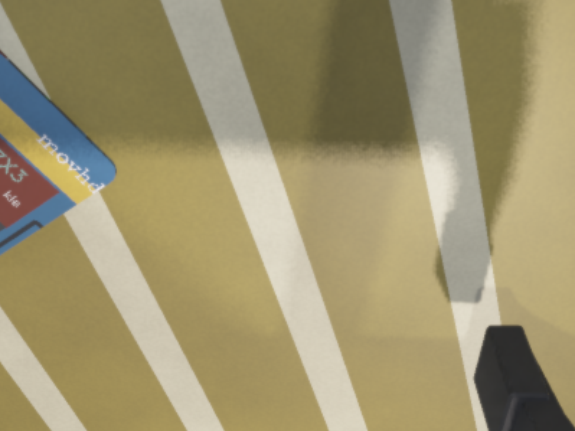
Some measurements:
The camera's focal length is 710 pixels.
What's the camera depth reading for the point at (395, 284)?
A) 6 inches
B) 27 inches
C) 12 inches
A
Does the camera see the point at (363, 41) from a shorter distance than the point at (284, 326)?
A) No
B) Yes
B
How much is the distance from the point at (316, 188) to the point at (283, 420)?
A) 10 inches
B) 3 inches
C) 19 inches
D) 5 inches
B
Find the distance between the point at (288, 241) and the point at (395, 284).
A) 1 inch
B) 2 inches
A
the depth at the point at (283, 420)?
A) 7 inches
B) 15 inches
A
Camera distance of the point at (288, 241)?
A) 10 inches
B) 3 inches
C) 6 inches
C
